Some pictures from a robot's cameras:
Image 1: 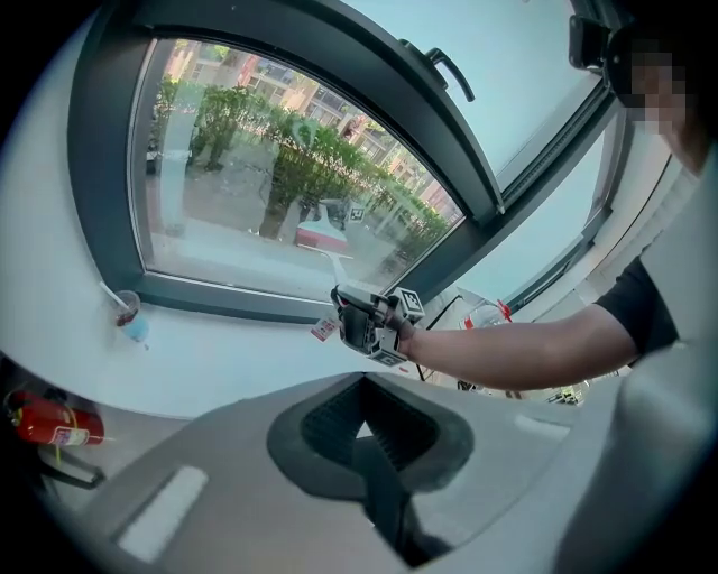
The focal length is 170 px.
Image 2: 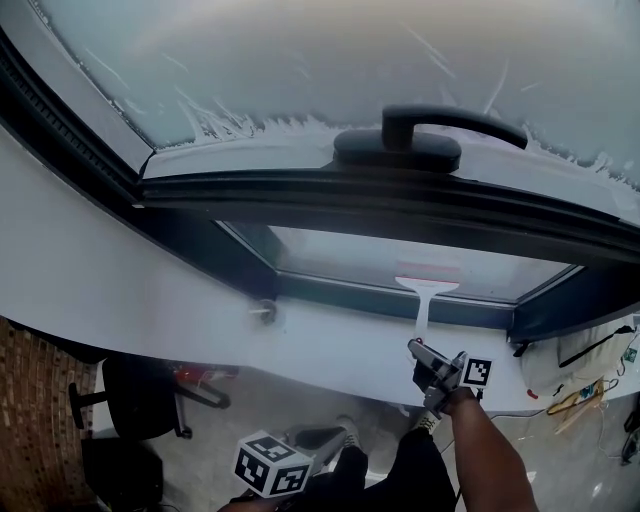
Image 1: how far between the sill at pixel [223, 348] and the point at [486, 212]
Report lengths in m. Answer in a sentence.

The estimated distance from the point at [486, 212] to the sill at pixel [223, 348] is 0.850 m.

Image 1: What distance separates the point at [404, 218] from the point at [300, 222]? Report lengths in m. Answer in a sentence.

distance from the point at [404, 218] to the point at [300, 222] is roughly 0.302 m

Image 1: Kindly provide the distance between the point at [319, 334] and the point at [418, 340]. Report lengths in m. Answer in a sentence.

The straight-line distance between the point at [319, 334] and the point at [418, 340] is 0.195 m.

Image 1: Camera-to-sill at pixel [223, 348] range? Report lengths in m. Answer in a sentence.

Looking through the camera, the sill at pixel [223, 348] is about 0.382 m away.

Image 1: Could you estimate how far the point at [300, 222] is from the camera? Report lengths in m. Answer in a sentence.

The point at [300, 222] is at a depth of 0.414 m.

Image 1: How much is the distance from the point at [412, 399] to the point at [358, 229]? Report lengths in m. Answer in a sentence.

Measured point to point, the point at [412, 399] and the point at [358, 229] are 0.467 m apart.

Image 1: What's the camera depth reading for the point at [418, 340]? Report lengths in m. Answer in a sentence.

The distance between the lens and the point at [418, 340] is 0.313 m.

